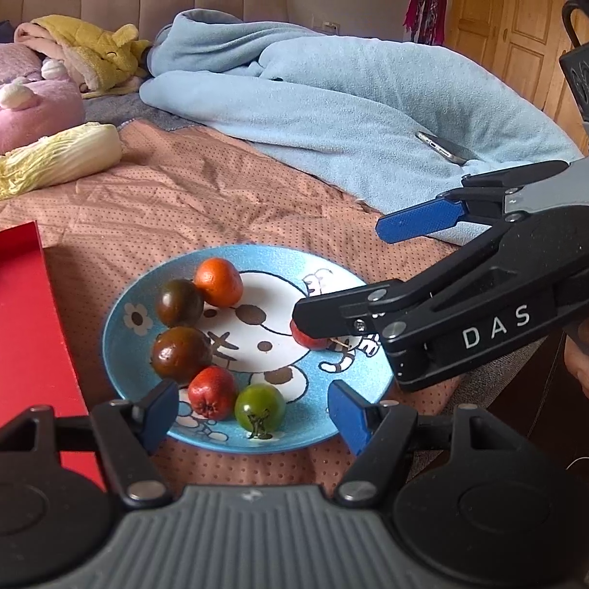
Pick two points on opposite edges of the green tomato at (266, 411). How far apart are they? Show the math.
Real span ≈ 2.9 cm
Opposite edges: (233, 411), (285, 411)
Span in the image = 285 - 233 = 52 px
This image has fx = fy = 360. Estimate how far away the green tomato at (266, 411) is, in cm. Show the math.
Distance = focal length × real span / span in the image = 360 × 2.9 / 52 = 20.1 cm
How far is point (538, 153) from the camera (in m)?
0.392
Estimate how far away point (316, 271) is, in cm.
30.8
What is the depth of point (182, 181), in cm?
45.6
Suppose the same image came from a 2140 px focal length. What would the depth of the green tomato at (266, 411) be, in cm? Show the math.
Distance = focal length × real span / span in the image = 2140 × 2.9 / 52 = 119.3 cm
